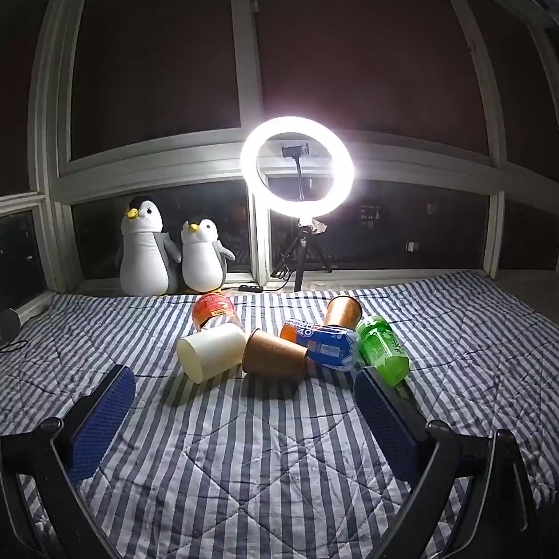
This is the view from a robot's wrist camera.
With the brown paper cup at (344,311) as reference, answer right or left: where is the white cup at (209,353) in the image?
left
The green bottle is where the white cup at (209,353) has to end up. Which way does it move, left or right?
right
Is the white cup at (209,353) narrow enough to fit in a gripper that opens to 5 inches? Yes or no?
yes
